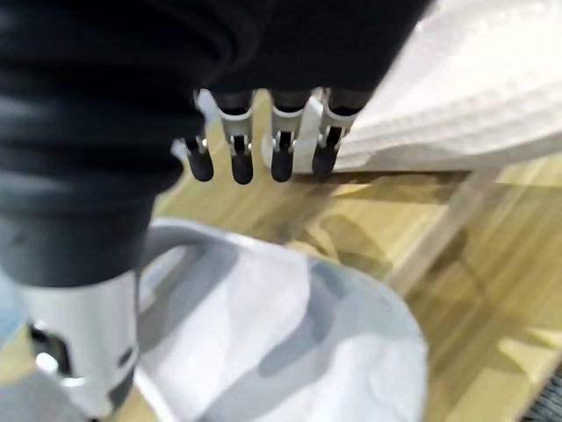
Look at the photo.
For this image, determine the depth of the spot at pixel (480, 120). It's about 4.6 in away.
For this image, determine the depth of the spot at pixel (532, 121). It's about 4.2 in away.
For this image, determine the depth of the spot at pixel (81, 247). It's about 2.2 in away.
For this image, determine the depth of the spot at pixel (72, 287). It's about 2.4 in away.
